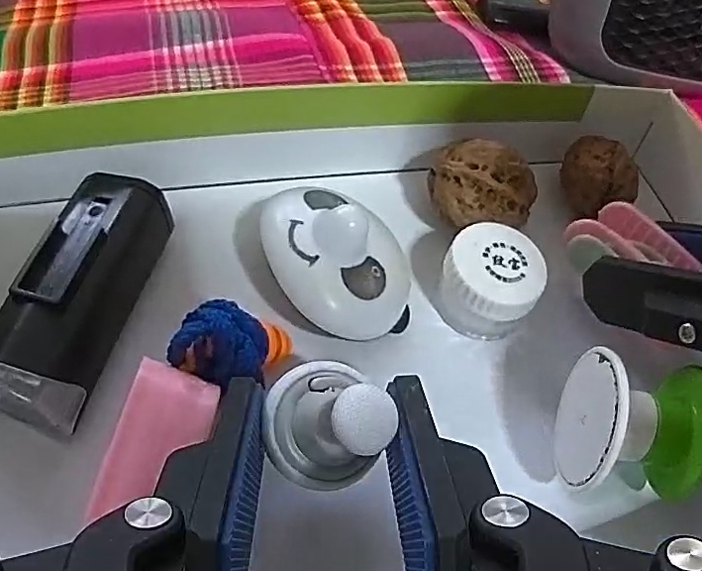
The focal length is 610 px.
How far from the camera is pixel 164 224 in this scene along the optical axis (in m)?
0.15

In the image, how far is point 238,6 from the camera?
9.60 inches

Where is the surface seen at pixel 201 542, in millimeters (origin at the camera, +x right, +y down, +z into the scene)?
(-20, 35, 76)

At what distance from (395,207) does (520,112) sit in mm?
51

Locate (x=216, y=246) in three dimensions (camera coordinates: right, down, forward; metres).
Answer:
(-0.036, -0.010, 0.163)

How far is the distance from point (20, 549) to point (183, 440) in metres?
0.05

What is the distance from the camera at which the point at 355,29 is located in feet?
0.79

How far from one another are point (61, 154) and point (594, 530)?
0.549ft

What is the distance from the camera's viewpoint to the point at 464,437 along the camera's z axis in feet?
0.47

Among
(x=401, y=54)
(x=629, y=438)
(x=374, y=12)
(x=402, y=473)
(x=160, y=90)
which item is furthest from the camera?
(x=374, y=12)

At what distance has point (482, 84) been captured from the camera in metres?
0.17

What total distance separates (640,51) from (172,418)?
22.9cm

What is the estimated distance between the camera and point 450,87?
16.8 cm

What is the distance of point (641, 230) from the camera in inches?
6.36

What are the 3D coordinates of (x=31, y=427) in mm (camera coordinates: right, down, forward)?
(-73, 34, 124)

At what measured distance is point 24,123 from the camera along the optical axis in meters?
0.14

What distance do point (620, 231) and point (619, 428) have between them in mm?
76

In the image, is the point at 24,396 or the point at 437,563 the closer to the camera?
the point at 437,563

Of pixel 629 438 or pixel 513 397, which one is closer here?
pixel 629 438

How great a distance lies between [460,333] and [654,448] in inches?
2.36

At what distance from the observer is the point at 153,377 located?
0.385 ft

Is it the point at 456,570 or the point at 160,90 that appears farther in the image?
the point at 160,90

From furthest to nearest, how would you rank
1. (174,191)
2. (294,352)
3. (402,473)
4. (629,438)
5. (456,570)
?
(174,191) → (294,352) → (629,438) → (402,473) → (456,570)
